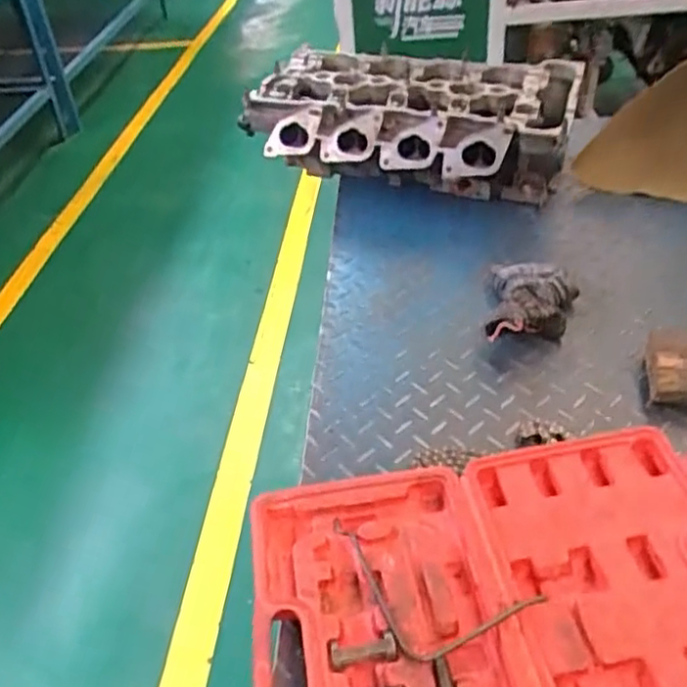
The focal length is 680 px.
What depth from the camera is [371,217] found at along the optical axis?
3.314 feet

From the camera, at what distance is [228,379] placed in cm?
187.3

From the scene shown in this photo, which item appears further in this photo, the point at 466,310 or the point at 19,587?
the point at 19,587

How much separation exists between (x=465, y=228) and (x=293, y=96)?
351 millimetres

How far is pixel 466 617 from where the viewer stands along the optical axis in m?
0.551

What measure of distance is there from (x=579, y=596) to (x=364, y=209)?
0.644 meters

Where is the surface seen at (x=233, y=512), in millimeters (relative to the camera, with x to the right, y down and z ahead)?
(-247, 378, 1522)

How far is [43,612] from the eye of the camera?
4.612 feet

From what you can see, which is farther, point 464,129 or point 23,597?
point 23,597

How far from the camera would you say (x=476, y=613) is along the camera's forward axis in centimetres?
54.8

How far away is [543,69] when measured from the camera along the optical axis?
0.995 m

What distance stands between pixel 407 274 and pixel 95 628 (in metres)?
1.000

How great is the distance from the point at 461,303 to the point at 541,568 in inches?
14.91

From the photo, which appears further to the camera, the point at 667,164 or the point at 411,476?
the point at 667,164

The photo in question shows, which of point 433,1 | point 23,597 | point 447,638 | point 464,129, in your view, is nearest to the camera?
point 447,638

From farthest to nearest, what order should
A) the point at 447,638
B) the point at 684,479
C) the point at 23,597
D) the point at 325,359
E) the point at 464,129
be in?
the point at 23,597
the point at 464,129
the point at 325,359
the point at 684,479
the point at 447,638

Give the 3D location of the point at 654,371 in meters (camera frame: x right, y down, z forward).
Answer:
(0.325, 0.029, 0.711)

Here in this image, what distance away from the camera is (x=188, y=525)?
1.562 m

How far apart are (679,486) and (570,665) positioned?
19.4 cm

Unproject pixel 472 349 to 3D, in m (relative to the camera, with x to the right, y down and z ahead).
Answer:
(0.151, 0.007, 0.795)

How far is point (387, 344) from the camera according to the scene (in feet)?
2.716

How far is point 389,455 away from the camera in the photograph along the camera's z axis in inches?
27.37

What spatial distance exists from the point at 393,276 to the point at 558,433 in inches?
13.14
